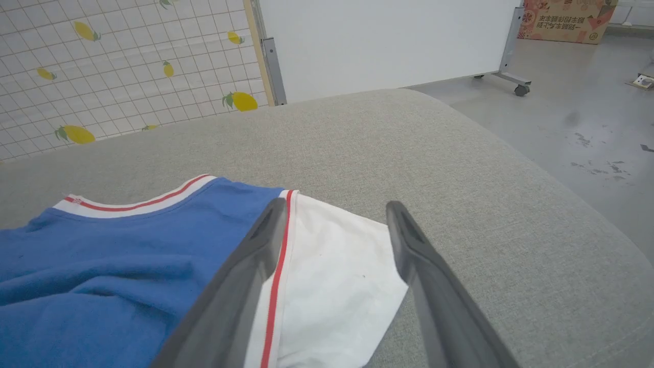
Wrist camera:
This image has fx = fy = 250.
1. What's the depth to pixel [342, 125]?
36.3 cm
2. From the camera's point of view, is pixel [572, 112] or pixel [158, 270] farther away?
Pixel [572, 112]
3. Say the depth of pixel [269, 33].
94.2 cm
4. Guess how far pixel [336, 116] is from the lens.
38.9 cm
5. From this vantage point, how far off is pixel [328, 130]?
35.5 cm
6. Tell me the distance between pixel [342, 125] and pixel [158, 270].
27.5 cm
7. Where along the depth axis is pixel [310, 119], counting from the camera?
38.9 cm
